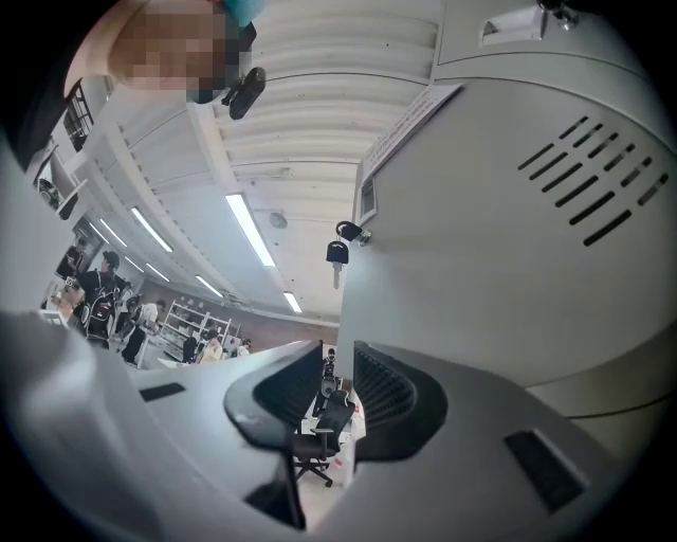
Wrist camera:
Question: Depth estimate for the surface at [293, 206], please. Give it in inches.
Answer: Estimated at 70 inches.

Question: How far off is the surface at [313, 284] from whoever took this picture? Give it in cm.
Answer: Looks like 331 centimetres.

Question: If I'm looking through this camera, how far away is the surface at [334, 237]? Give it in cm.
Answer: Roughly 212 centimetres.

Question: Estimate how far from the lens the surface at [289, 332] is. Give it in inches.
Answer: The camera is 177 inches from the surface at [289, 332].

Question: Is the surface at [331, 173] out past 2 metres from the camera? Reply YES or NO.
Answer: NO

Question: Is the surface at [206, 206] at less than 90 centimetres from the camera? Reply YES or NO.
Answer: NO

